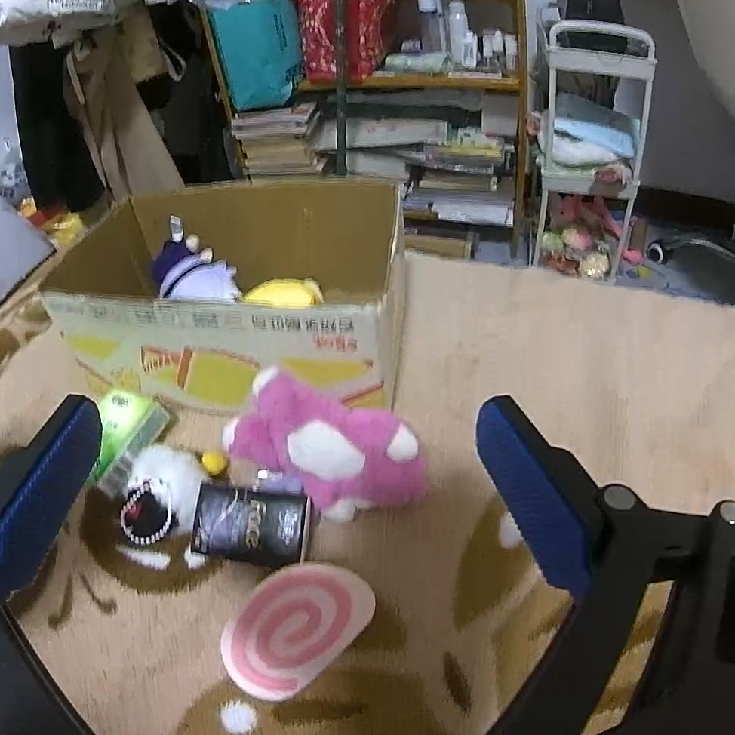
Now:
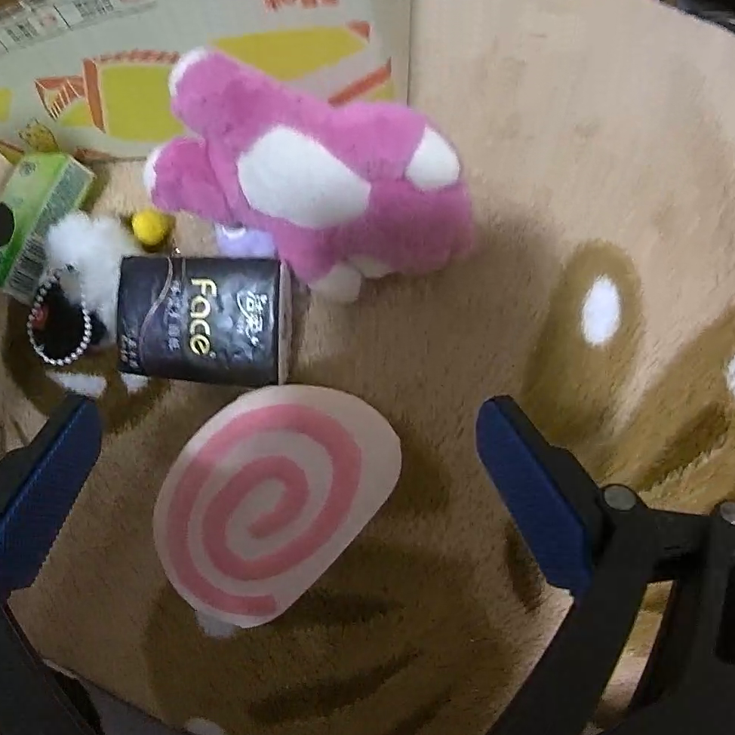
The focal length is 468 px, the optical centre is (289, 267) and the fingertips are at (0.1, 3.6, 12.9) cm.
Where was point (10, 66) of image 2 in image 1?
[126, 331]
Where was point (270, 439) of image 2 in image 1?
[300, 589]
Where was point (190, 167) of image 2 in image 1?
[258, 436]
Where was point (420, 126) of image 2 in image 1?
[397, 425]
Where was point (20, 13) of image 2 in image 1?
[150, 307]
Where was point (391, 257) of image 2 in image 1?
[374, 498]
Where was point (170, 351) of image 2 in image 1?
[231, 543]
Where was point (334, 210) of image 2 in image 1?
[343, 470]
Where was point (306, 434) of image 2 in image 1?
[321, 587]
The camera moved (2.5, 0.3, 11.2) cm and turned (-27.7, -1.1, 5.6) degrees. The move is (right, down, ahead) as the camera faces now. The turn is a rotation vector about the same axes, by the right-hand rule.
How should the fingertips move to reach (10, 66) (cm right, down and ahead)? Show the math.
Match in image 1: (126, 331)
Lens distortion: too large to triangulate
Estimated depth ≈ 17.4 cm
Right of the camera ≈ -12.9 cm
Down from the camera ≈ -9.3 cm
Offset = (right, down, depth) − fingertips = (-12.9, -9.3, 17.4) − (0.1, 3.6, 12.9) = (-13.0, -12.9, 4.5) cm
Between the fingers? no
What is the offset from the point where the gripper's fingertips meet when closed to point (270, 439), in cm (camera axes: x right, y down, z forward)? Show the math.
Match in image 1: (300, 589)
Lens distortion: too large to triangulate
Estimated depth ≈ 11.7 cm
Right of the camera ≈ -0.5 cm
Down from the camera ≈ 4.5 cm
Offset = (right, down, depth) − fingertips = (-0.5, 4.5, 11.7) − (0.1, 3.6, 12.9) = (-0.6, 0.9, -1.2) cm
Between the fingers? yes
